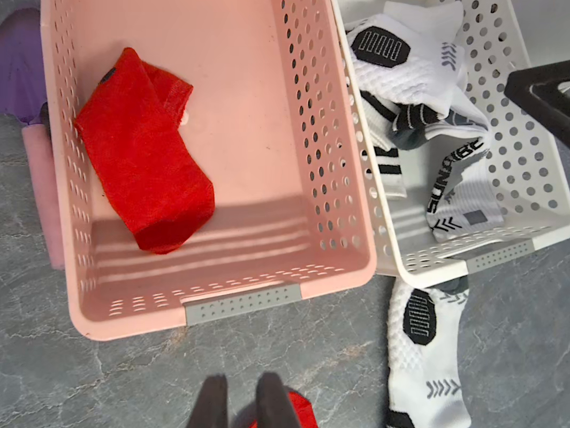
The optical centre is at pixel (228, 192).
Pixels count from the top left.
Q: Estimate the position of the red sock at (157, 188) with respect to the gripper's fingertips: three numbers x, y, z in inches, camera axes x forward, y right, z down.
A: (7.6, -2.4, -2.1)
